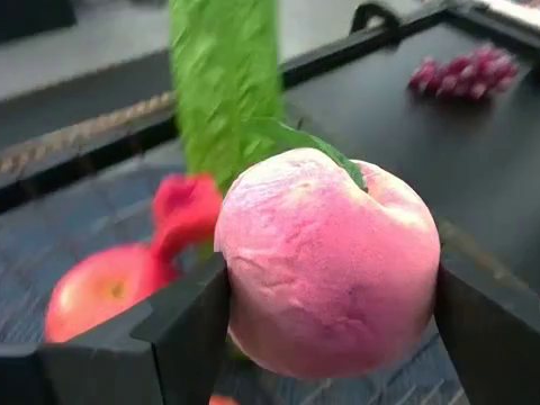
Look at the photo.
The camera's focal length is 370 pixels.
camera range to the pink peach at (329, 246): 8.5 centimetres
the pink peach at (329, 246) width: 5.5 centimetres
